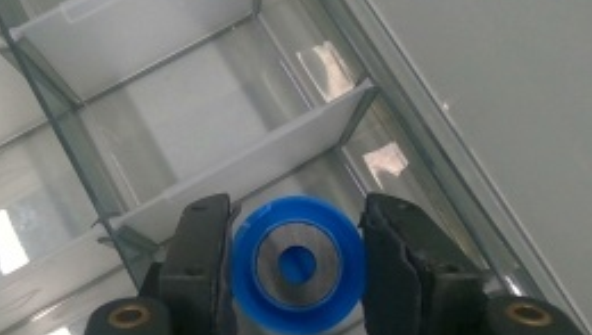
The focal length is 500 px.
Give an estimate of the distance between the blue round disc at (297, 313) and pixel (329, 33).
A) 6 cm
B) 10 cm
B
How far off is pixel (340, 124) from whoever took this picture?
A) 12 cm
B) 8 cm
A
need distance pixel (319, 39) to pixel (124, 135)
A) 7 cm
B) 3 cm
A
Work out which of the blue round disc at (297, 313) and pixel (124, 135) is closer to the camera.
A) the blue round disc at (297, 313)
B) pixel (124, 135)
A
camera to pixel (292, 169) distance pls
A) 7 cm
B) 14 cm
B
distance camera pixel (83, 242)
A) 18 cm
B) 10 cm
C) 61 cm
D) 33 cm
B
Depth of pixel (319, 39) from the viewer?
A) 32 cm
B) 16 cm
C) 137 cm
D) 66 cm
B
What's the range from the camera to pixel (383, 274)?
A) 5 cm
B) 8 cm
B
